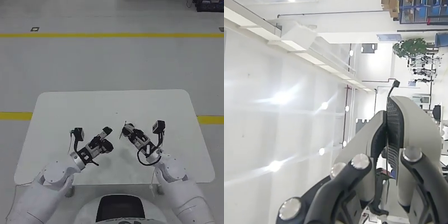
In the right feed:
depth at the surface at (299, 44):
583.2 cm
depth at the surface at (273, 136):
595.4 cm
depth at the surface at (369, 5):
505.0 cm
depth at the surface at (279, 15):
602.0 cm
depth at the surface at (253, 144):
552.3 cm
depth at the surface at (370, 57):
779.8 cm
